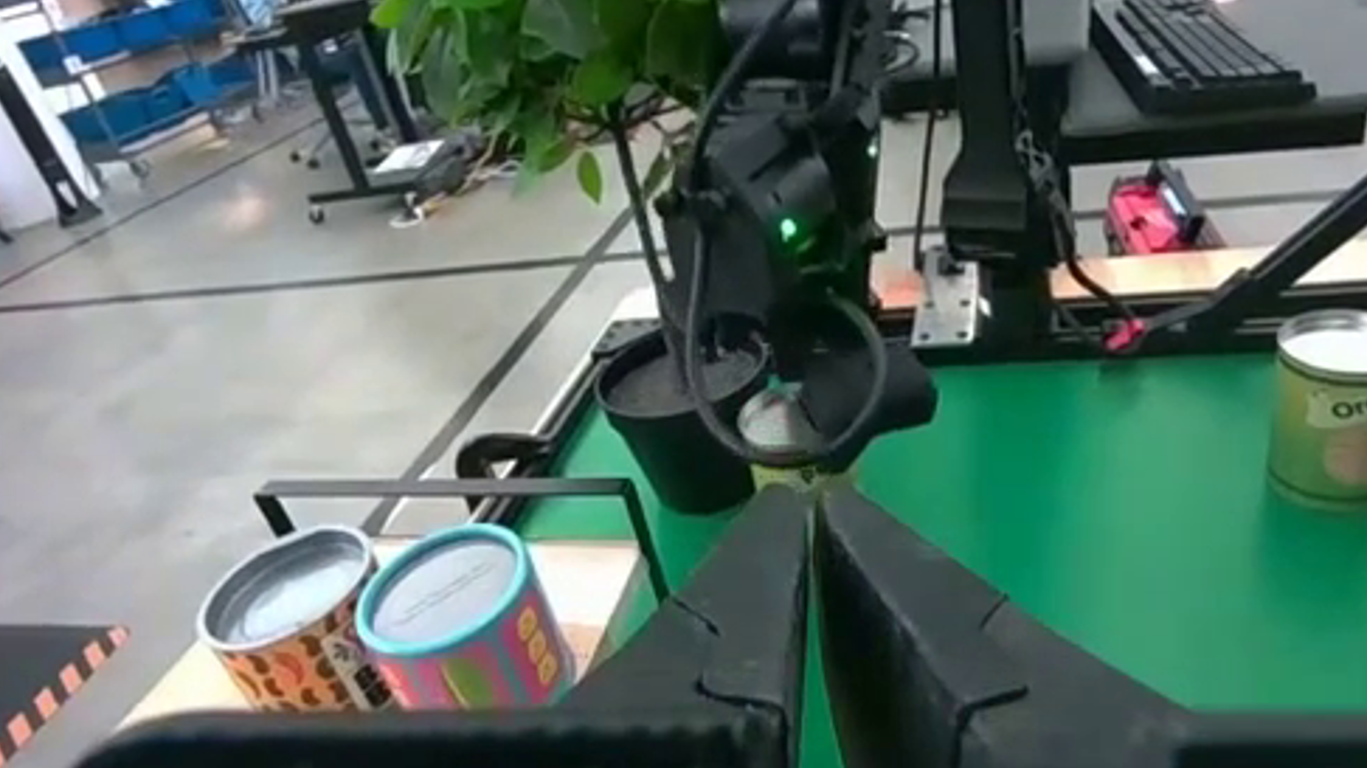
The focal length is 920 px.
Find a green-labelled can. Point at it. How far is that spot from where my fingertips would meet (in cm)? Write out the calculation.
Where the fingertips would meet: pixel (810, 523), depth ≈ 11.0 cm
Green-labelled can: pixel (1351, 353), depth ≈ 50.7 cm
Forward = object depth - fingertip depth = 50.7 - 11.0 = 39.7 cm
Right of the fingertips ≈ 34.1 cm
Down from the fingertips ≈ -2.5 cm
Total distance = sqrt(forward^2 + right^2 + down^2) = sqrt(39.7^2 + 34.1^2 + (-2.5)^2) = 52.4 cm
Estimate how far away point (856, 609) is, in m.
0.08
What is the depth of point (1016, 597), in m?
0.54
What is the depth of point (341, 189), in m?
4.73
